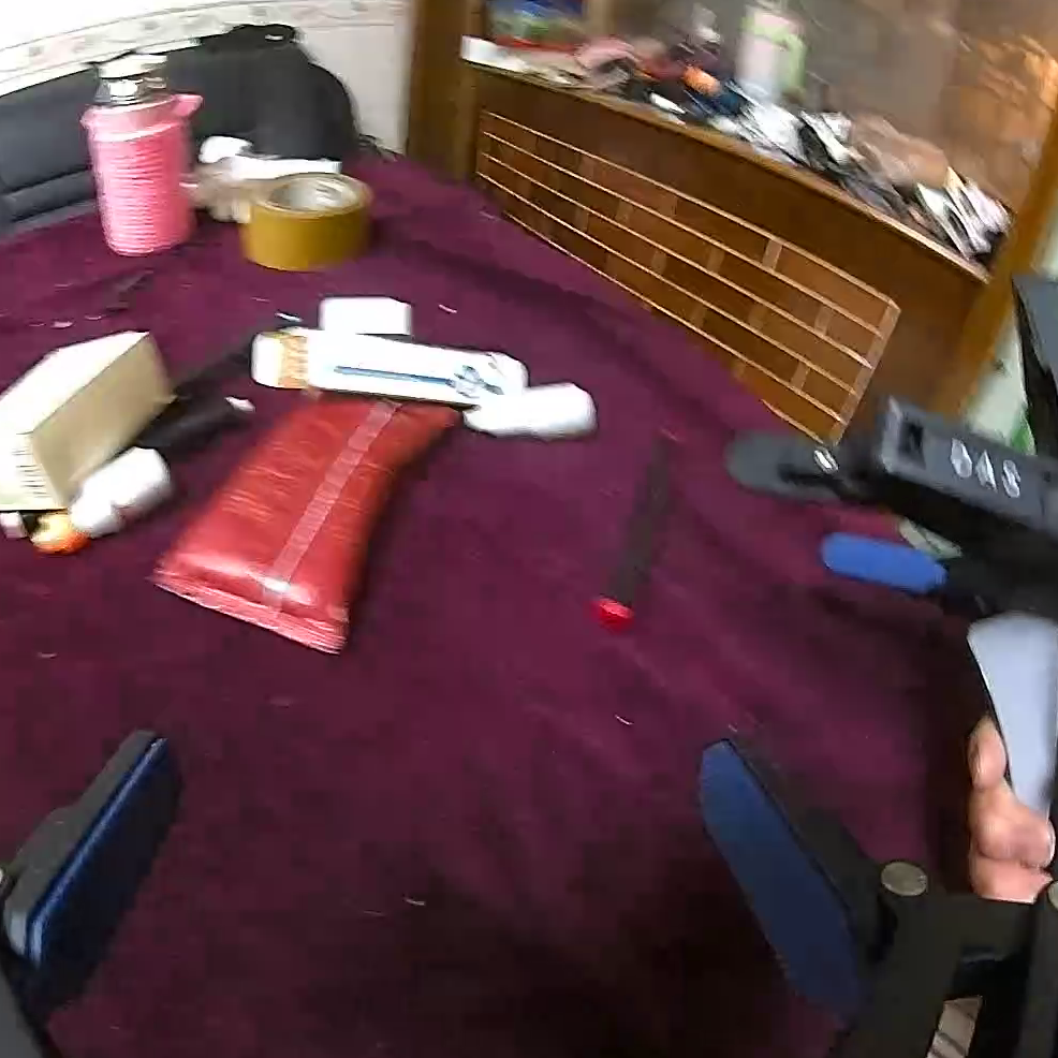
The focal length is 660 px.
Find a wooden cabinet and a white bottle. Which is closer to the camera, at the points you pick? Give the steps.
Wooden cabinet: pixel (714, 225), depth ≈ 86.6 cm
White bottle: pixel (535, 415), depth ≈ 34.7 cm
Compare the depths: 34.7 < 86.6
Closer to the camera: white bottle
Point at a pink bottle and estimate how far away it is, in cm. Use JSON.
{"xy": [141, 171], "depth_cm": 44.1}
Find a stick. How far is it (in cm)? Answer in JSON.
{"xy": [638, 538], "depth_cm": 31.7}
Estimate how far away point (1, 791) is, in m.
0.200
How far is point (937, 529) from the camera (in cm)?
15.0
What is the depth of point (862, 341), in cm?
76.1
